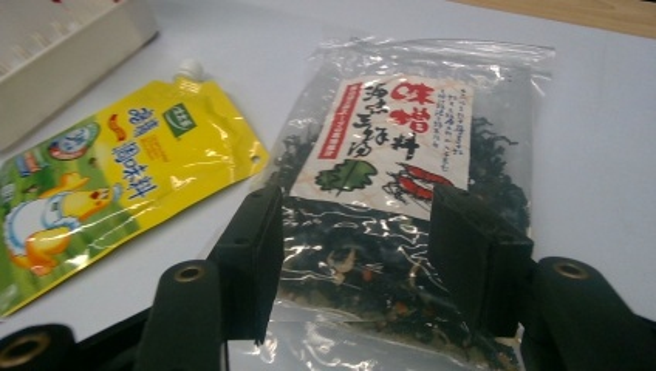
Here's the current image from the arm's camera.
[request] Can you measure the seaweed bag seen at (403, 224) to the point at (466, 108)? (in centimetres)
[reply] Approx. 10.3 cm.
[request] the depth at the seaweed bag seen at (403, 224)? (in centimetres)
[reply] Approx. 17.8 cm.
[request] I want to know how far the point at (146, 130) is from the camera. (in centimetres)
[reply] Approx. 26.6 cm.
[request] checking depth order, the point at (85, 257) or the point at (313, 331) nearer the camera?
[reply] The point at (313, 331).
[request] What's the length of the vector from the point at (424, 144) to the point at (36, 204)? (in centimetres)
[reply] Approx. 27.2 cm.
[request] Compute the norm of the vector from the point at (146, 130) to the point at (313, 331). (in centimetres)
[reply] Approx. 20.1 cm.
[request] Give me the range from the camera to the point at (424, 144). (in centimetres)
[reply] Approx. 21.0 cm.
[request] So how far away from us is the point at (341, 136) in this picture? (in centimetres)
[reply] Approx. 22.8 cm.
